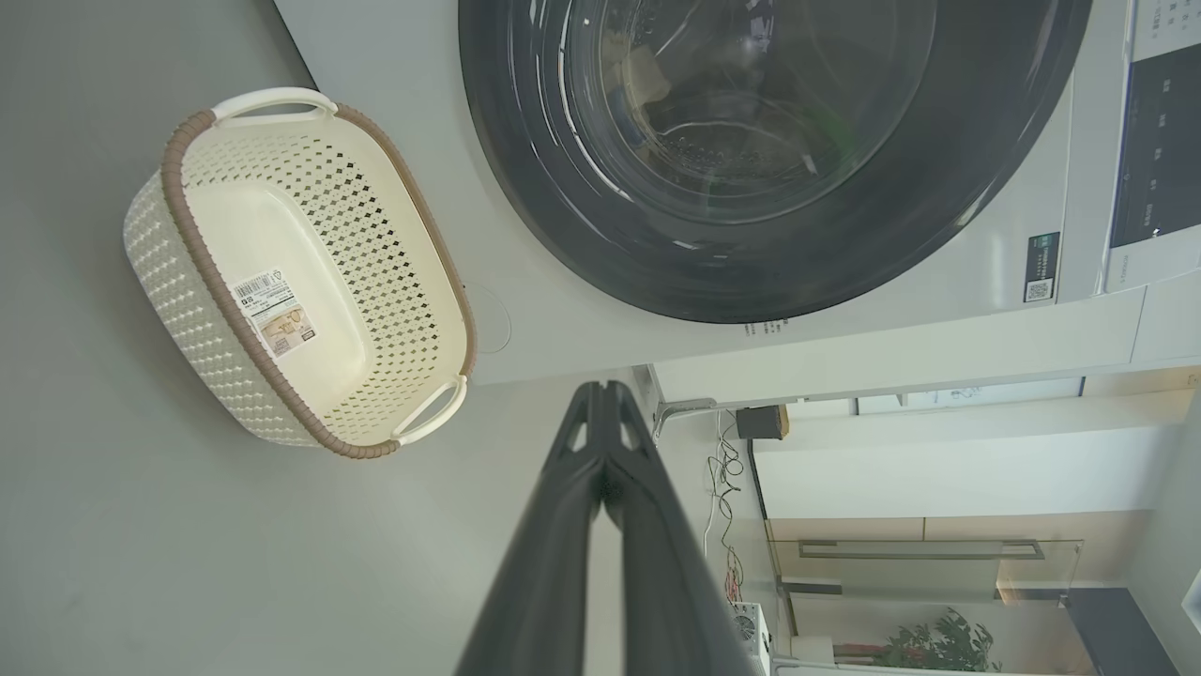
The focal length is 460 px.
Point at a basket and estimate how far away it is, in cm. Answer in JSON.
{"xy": [375, 245], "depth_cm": 49.6}
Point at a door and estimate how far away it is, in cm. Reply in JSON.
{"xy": [985, 189], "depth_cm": 35.3}
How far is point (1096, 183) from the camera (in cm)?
35.5
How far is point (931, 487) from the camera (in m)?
3.44
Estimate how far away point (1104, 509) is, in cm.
309.7
